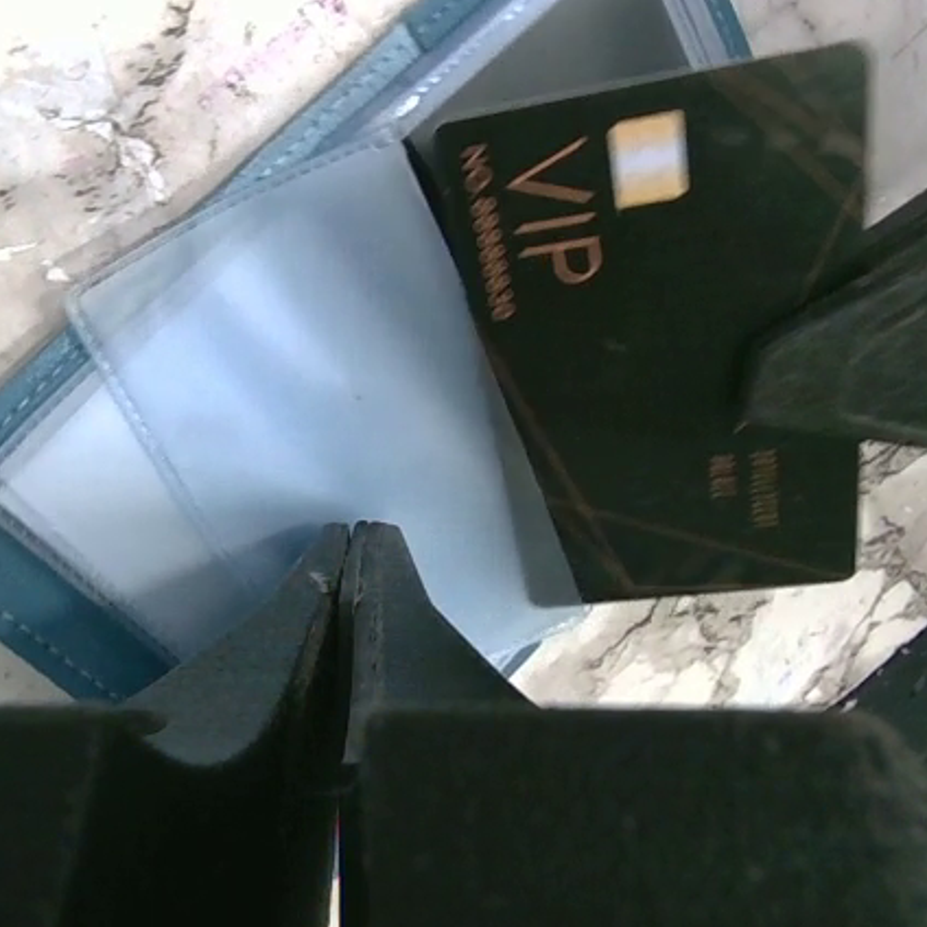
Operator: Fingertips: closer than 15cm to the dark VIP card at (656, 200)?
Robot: yes
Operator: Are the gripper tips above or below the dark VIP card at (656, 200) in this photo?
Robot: below
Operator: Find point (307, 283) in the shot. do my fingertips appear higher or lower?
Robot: lower
